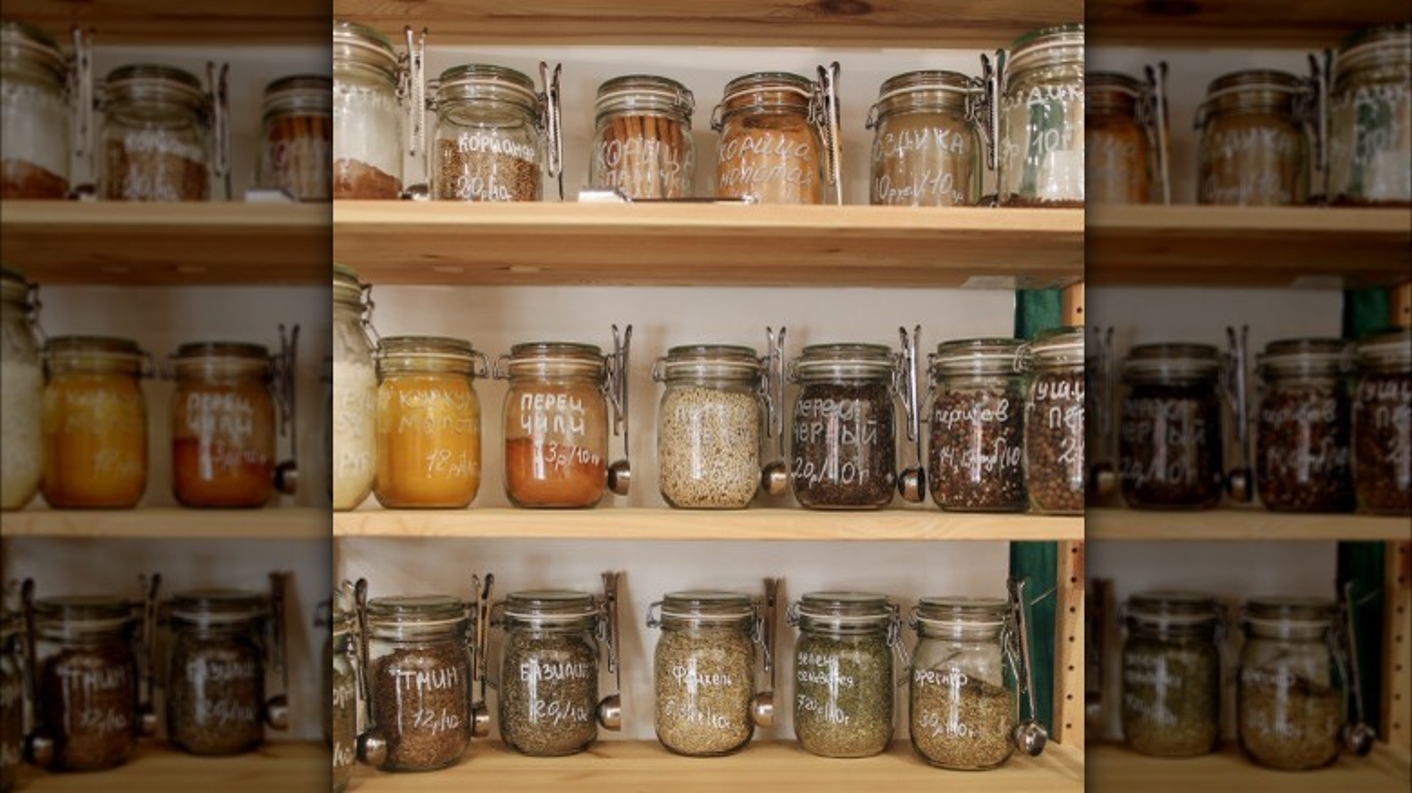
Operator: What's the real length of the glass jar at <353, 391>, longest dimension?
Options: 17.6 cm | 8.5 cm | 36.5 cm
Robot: 17.6 cm
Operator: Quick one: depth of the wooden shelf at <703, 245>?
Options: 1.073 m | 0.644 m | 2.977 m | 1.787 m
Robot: 1.073 m
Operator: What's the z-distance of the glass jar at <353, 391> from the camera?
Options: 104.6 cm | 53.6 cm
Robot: 104.6 cm
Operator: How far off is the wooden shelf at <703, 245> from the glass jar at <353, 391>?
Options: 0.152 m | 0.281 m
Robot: 0.281 m
